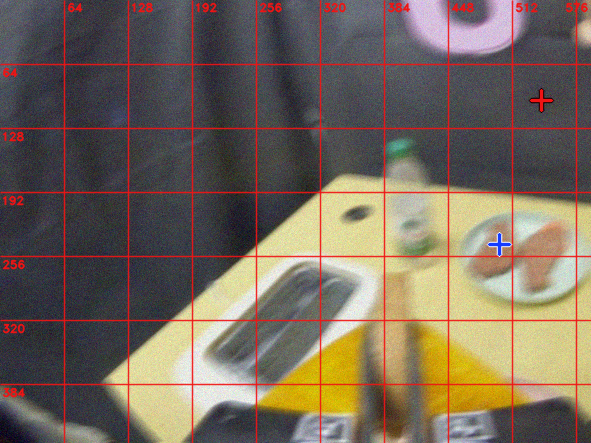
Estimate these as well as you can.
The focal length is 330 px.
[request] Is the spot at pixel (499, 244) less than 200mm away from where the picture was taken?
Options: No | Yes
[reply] No
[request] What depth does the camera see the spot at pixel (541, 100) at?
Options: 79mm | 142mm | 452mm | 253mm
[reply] 452mm
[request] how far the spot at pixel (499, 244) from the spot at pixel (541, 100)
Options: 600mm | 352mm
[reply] 352mm
